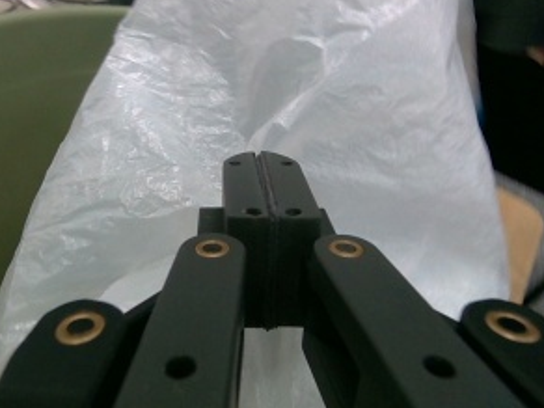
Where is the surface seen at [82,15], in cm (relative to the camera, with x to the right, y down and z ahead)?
(-9.0, -9.0, 18.3)

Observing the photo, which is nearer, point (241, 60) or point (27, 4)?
point (241, 60)

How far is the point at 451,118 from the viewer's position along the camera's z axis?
0.454ft

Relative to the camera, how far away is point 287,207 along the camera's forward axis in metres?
0.088

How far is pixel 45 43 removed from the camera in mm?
179

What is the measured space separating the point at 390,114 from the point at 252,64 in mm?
54

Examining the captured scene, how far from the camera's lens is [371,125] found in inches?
5.33

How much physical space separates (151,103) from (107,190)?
3.9cm

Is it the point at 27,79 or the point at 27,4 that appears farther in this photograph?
the point at 27,4

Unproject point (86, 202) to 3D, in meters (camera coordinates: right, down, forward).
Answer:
(-0.059, -0.001, 0.124)

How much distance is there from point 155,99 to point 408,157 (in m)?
0.091

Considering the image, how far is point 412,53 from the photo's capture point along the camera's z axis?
5.67 inches

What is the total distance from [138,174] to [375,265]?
0.088 m

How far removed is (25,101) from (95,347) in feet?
0.582

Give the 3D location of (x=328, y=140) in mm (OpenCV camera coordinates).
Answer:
(18, -21, 133)

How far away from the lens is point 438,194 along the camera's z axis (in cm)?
13.3

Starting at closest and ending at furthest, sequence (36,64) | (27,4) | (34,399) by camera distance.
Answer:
(34,399) < (36,64) < (27,4)

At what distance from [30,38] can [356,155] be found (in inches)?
6.09

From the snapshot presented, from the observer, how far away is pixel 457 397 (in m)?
0.048

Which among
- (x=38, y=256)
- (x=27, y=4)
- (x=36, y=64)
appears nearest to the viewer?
(x=38, y=256)

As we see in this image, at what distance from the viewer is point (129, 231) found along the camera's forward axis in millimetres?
125

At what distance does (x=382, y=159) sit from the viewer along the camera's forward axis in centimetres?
13.3

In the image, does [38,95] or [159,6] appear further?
[38,95]
